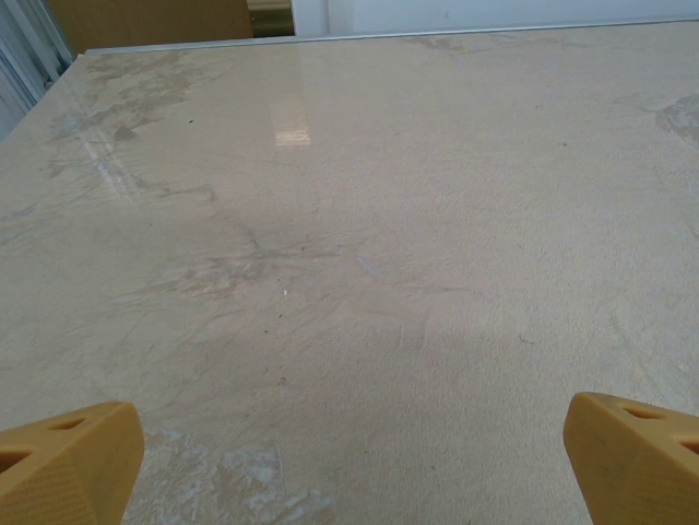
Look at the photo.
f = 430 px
Operator: Can you tell how far pixel (122, 230) is from the camera?
Robot: 24 cm
Operator: How much further away from here is pixel (212, 60) than pixel (99, 124)?
Robot: 6 cm
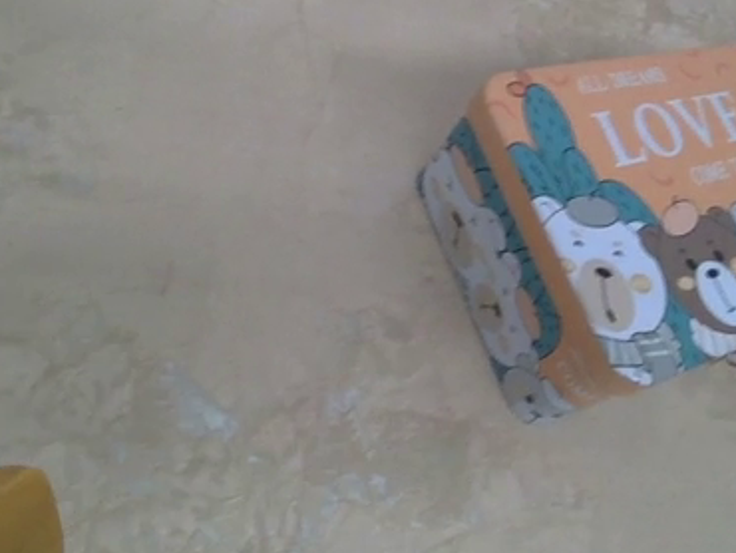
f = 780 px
Operator: Can you tell how far pixel (649, 518) is from the camera?
Robot: 33 cm
